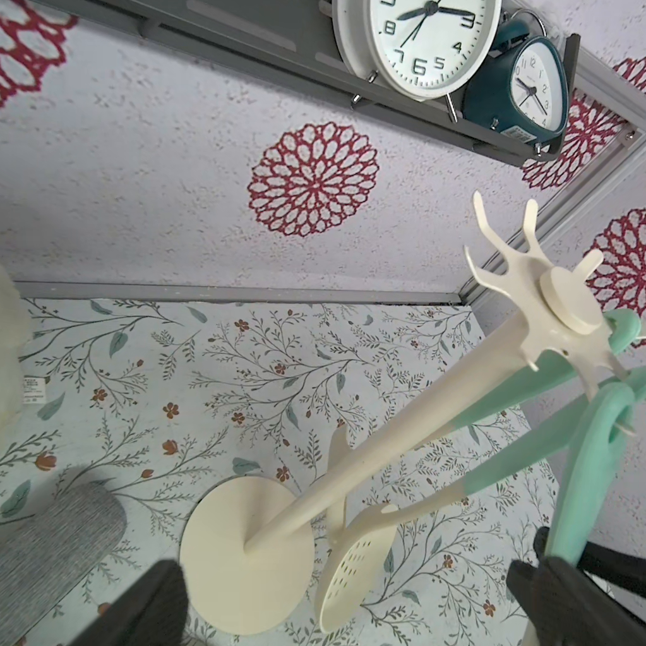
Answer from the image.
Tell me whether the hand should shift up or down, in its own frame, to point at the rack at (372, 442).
down
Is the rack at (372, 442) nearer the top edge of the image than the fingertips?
yep
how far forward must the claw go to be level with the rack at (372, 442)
roughly 136 millimeters
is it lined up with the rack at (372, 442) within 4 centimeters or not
nope
